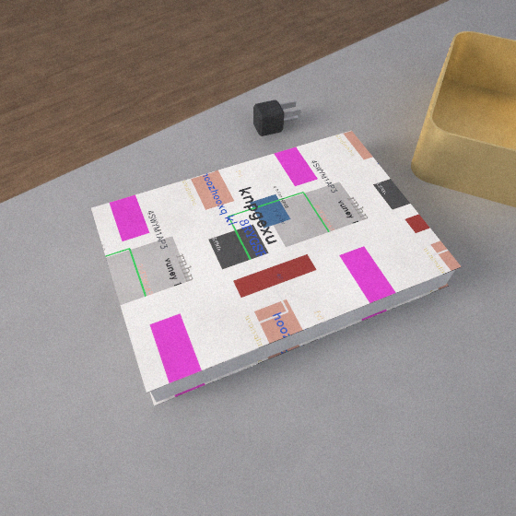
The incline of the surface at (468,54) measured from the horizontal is 90 degrees.
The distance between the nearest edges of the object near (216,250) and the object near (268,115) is 2 inches.
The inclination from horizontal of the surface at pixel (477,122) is 0 degrees.
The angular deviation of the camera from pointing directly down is 34 degrees.
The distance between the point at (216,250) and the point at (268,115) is 6 inches.
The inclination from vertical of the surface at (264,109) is 89 degrees.
